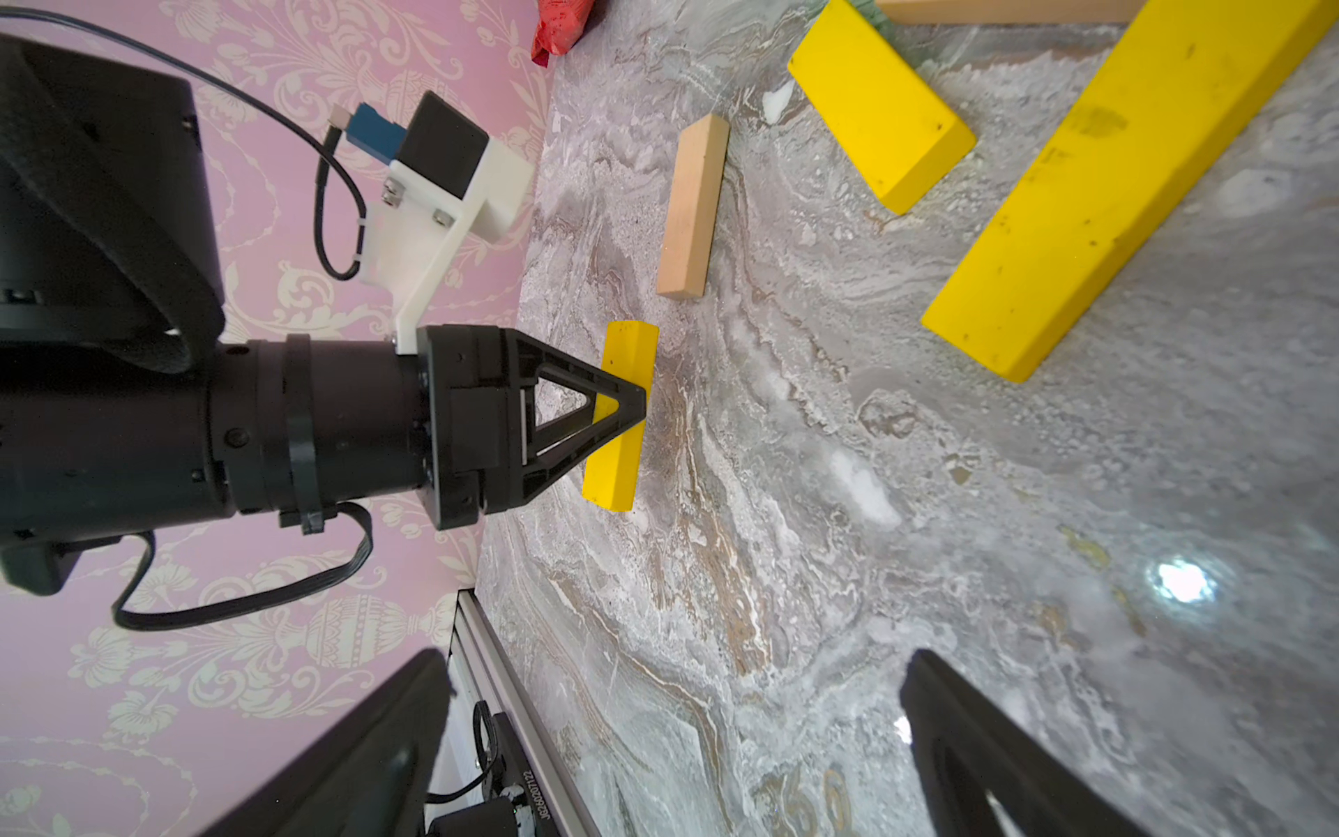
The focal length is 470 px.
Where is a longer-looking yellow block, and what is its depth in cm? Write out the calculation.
Position in the image: (1201, 59)
Opposite edges: (1072, 111), (1177, 202)
Size in the image = √((1177 − 1072)² + (202 − 111)²) = 139 px
Actual size ≈ 3.2 cm
Depth = focal length × actual size ÷ size in the image = 470 × 3.2 ÷ 139 = 10.8 cm
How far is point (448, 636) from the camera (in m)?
0.61
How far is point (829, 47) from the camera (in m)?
0.19
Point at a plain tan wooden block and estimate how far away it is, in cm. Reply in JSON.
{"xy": [699, 164], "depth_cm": 25.2}
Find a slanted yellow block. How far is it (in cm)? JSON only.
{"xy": [895, 126], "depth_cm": 16.2}
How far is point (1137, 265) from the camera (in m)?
0.12
